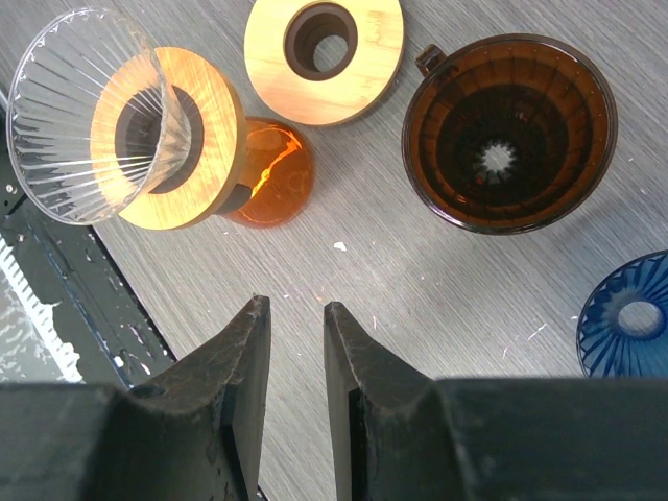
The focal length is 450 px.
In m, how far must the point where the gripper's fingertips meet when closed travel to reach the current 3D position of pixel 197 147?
0.128

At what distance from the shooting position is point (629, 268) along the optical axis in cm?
23.5

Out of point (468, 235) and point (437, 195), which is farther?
point (468, 235)

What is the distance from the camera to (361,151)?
0.354 m

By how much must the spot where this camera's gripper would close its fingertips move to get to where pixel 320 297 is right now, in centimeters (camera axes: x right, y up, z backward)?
(0.2, -1.9, -22.0)

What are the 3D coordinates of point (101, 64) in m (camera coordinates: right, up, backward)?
(-0.118, 0.094, -0.221)

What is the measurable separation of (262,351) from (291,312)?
25.9 centimetres

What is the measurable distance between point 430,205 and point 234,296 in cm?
20.8

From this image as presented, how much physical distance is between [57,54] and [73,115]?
1.27 inches

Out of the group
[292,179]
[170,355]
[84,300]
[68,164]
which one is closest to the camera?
[68,164]

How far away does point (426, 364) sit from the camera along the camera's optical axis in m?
0.345

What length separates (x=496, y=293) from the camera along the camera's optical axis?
32.8 cm

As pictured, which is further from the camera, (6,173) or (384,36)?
(6,173)

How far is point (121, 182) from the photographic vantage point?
24.8 centimetres

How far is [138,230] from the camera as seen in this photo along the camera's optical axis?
1.387 feet

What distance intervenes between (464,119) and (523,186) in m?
0.059

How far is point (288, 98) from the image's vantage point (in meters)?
0.339

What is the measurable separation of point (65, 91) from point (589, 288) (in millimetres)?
338

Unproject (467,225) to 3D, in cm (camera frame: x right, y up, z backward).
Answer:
(7.2, 1.3, -25.2)

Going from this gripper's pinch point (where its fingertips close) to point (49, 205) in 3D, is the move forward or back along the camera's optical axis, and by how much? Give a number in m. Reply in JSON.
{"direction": "forward", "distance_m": 0.060}

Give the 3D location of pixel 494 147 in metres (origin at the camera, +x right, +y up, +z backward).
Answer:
(0.111, 0.072, -0.323)

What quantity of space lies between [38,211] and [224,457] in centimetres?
49.8

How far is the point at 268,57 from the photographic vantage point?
340 mm

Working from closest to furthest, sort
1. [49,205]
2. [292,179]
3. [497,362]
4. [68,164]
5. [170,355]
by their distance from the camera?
[49,205]
[68,164]
[497,362]
[292,179]
[170,355]

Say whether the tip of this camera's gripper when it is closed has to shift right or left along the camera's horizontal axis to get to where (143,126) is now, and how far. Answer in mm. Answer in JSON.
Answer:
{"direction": "left", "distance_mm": 95}

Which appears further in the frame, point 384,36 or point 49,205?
point 384,36

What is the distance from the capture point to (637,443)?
0.033 metres
